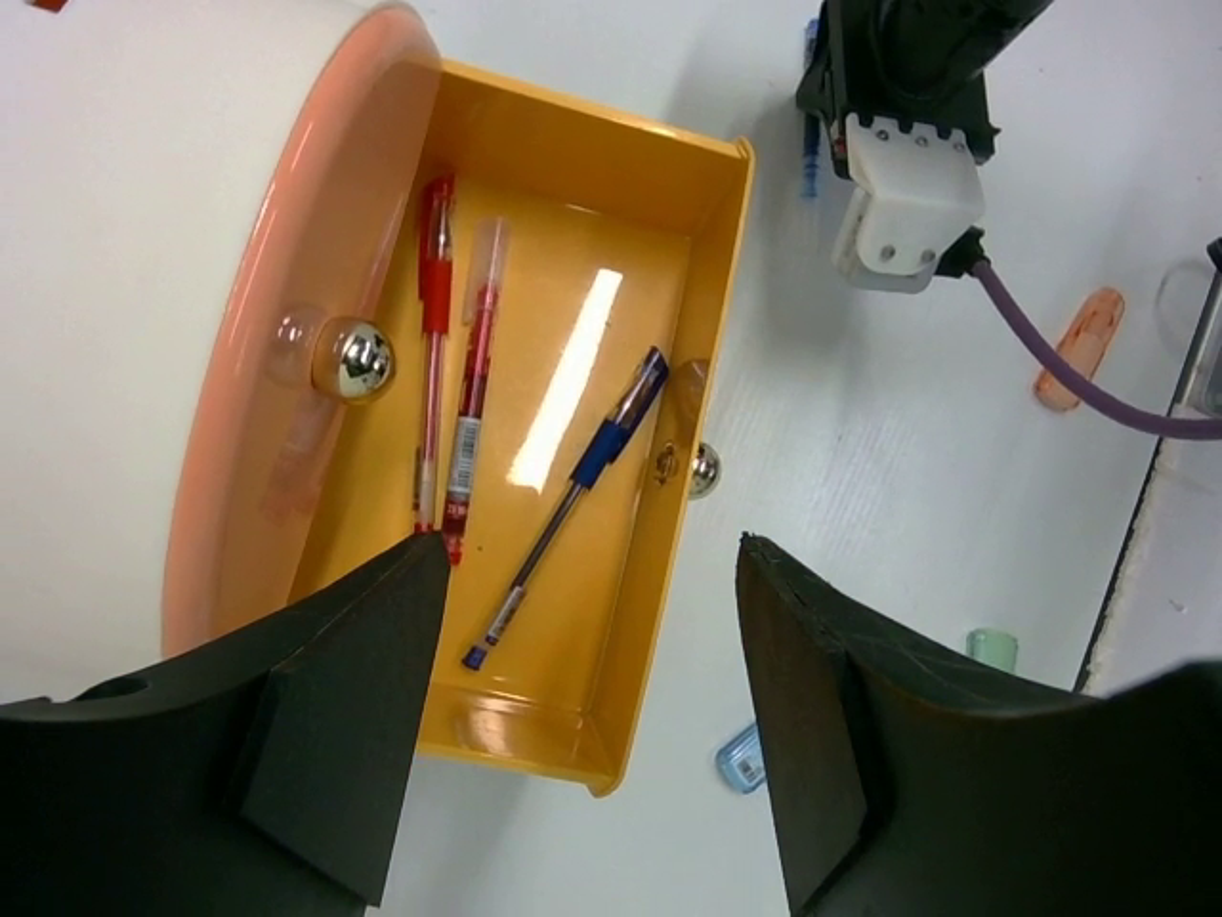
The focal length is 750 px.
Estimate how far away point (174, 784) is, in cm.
6.1
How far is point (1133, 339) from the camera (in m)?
0.476
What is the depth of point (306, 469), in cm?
20.5
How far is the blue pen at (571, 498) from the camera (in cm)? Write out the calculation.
True size ≈ 14.6 cm
Opposite edges: (464, 665), (663, 357)
Size in pixels = sqrt((663 - 464)^2 + (665 - 357)^2) = 367 px
Distance = focal length * true size / size in pixels = 750 * 14.6 / 367 = 29.8 cm
